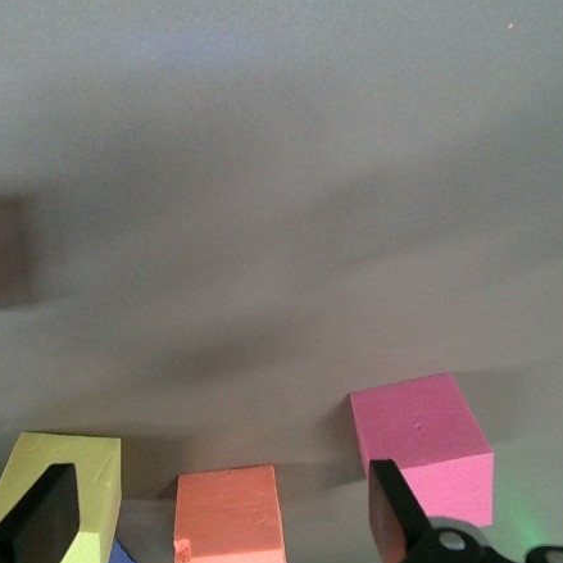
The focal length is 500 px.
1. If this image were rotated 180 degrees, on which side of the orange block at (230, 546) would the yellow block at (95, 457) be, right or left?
Right.
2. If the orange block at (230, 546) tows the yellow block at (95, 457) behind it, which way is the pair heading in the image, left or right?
Right.
